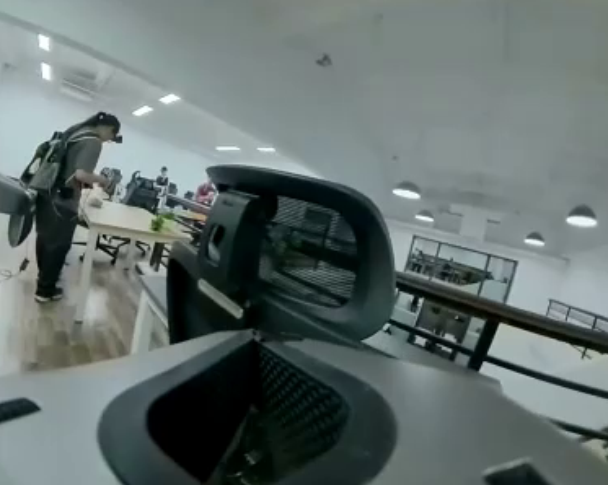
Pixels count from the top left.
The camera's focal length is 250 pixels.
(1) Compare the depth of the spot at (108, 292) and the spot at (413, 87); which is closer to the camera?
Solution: spot at (108, 292)
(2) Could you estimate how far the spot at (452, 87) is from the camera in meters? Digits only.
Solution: 2.42
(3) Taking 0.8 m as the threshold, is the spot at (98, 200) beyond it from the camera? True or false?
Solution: True.
